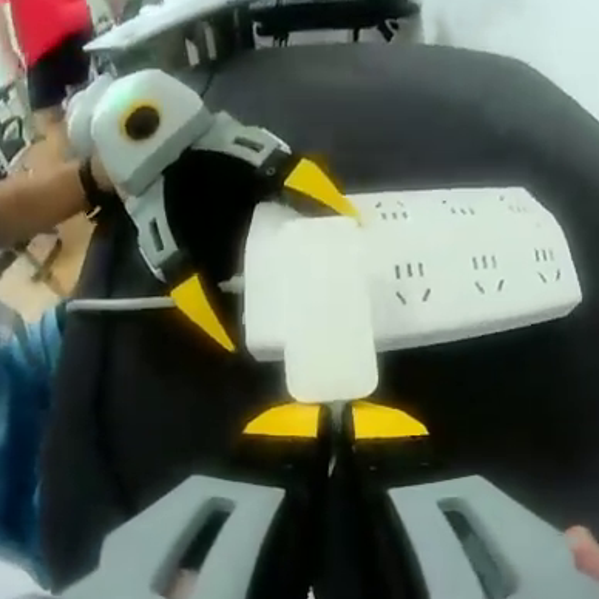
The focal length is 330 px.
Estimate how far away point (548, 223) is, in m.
0.183
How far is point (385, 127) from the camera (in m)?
0.313
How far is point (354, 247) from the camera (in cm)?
11.5
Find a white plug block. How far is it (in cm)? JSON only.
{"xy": [328, 334], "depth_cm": 10.5}
